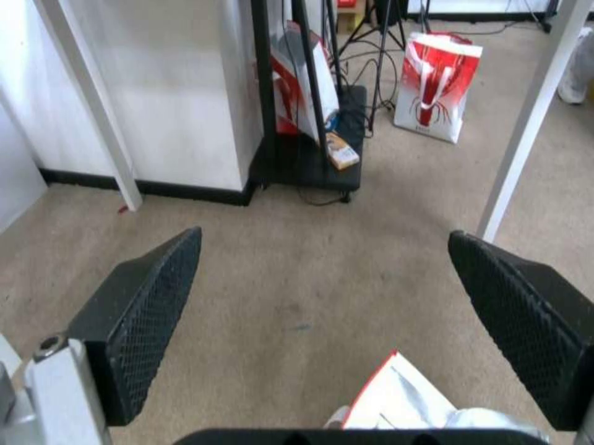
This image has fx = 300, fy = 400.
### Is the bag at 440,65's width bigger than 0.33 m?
No.

